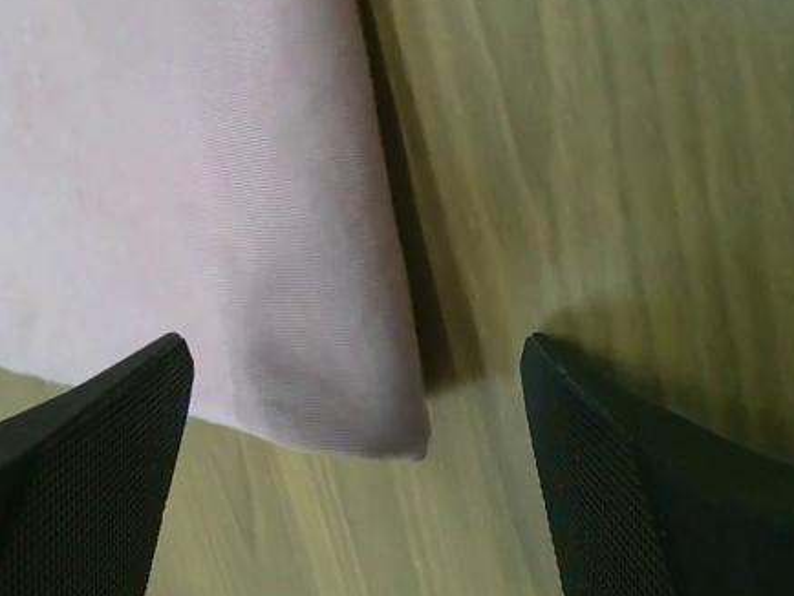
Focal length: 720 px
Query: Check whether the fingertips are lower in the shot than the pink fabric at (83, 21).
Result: yes
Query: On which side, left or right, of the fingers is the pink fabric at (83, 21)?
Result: left
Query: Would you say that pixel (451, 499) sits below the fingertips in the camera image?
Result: yes
